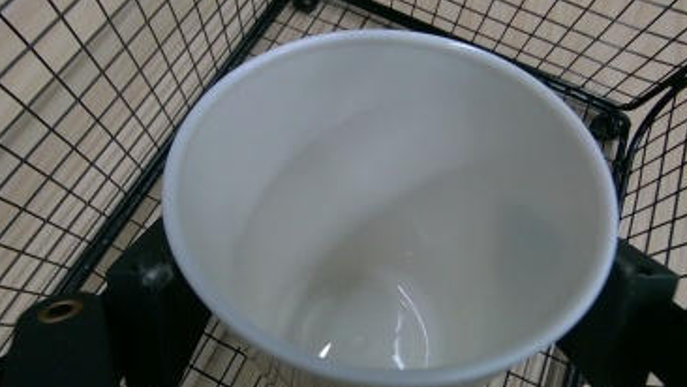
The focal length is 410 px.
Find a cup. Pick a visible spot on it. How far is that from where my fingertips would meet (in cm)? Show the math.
Where the fingertips would meet: at (365, 217), depth: about 11.4 cm
Cup: at (391, 218), depth: about 10.9 cm
Ahead = object depth - fingertip depth = 10.9 - 11.4 = -0.5 cm
Right of the fingertips: about 0.7 cm
Down from the fingertips: about 0.0 cm
Distance = sqrt(ahead^2 + right^2 + down^2) = sqrt((-0.5)^2 + 0.7^2 + 0.0^2) = 0.9 cm
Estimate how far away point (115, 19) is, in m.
0.225
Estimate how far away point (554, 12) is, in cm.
24.9
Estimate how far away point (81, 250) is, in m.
0.178
